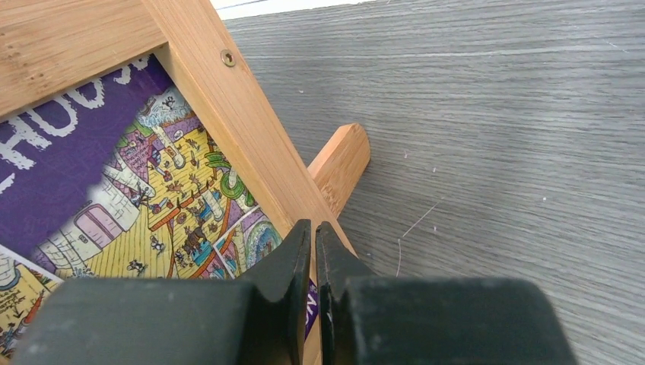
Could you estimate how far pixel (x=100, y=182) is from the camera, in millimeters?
108 millimeters

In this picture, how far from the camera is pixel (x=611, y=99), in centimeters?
15.1 centimeters

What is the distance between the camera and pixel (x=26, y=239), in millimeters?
92 millimeters

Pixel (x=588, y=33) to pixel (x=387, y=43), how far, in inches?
4.4 inches

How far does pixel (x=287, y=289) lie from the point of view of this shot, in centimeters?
7.1 centimeters

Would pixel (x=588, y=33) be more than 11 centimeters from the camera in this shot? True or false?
True

